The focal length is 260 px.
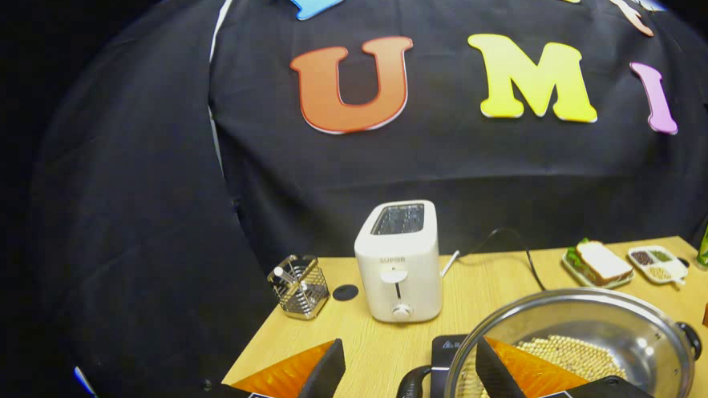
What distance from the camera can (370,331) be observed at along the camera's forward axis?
1.203 ft

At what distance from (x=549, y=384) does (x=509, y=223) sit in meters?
0.60

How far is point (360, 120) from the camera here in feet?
1.99

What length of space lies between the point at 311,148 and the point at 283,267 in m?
0.34

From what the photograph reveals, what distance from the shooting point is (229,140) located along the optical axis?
684 mm

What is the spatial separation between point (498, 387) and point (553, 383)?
2.8cm

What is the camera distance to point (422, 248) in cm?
32.8

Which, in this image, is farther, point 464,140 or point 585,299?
point 464,140

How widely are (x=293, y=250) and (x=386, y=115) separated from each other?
0.50 meters

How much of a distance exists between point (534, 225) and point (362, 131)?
0.52m

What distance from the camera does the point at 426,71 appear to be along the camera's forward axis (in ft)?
1.79

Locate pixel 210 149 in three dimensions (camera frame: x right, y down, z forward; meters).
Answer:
(-0.419, -0.174, 0.642)

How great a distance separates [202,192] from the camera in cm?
62.2

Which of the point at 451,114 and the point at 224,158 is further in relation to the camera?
the point at 224,158

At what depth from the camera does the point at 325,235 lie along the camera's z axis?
0.70 metres

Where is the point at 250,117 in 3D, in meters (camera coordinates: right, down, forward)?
(-0.303, -0.268, 0.656)

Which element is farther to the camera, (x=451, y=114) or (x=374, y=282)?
(x=451, y=114)

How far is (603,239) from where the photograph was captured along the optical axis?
0.48m

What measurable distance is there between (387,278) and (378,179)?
344mm

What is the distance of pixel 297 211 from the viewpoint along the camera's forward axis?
0.70m

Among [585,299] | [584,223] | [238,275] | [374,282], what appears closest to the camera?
[585,299]

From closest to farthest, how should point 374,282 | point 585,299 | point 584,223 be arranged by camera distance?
point 585,299 < point 374,282 < point 584,223

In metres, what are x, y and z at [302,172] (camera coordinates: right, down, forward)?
(-0.137, -0.081, 0.666)
